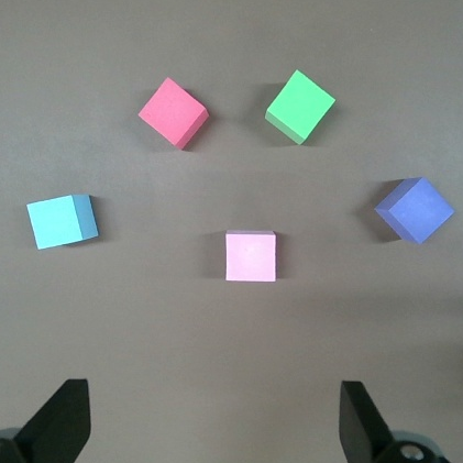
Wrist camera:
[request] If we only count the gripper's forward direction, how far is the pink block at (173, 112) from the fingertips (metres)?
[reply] about 0.374 metres
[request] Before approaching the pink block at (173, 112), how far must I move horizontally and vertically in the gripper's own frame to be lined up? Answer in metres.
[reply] left: 0.073 metres, up: 0.191 metres
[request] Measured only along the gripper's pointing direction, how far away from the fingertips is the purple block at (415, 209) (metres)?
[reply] about 0.376 metres
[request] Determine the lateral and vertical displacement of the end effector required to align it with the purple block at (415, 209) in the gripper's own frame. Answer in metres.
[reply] right: 0.227 metres, up: 0.073 metres
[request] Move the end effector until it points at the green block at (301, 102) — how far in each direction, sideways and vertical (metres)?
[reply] right: 0.083 metres, up: 0.202 metres
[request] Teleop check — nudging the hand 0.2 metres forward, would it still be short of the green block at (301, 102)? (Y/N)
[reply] Y
